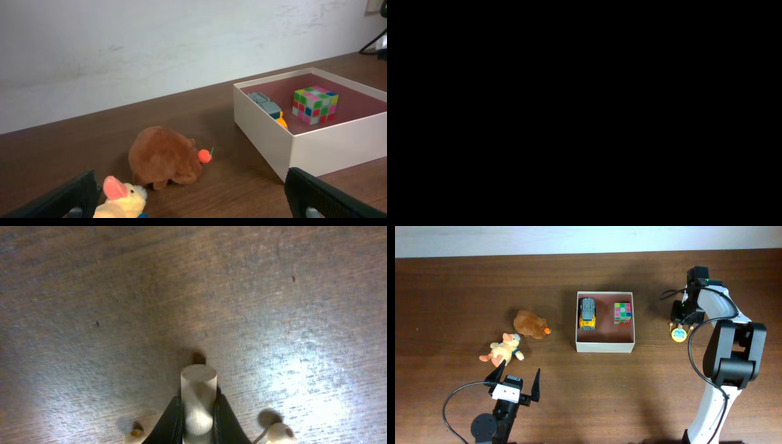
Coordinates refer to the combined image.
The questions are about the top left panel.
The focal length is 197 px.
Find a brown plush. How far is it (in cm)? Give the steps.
Pixel: (163, 158)
Opposite edges: (130, 148), (202, 173)
Size in pixels = sqrt((202 - 130)^2 + (173 - 148)^2) = 76 px
Actual size ≈ 11.8 cm
Distance = focal length * actual size / size in pixels = 197 * 11.8 / 76 = 30.6 cm
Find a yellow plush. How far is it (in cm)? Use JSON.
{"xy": [118, 197], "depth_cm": 24.5}
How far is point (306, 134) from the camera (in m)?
0.24
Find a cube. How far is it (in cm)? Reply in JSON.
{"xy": [314, 104], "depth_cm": 37.7}
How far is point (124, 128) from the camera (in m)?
0.49
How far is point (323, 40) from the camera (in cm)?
70.4
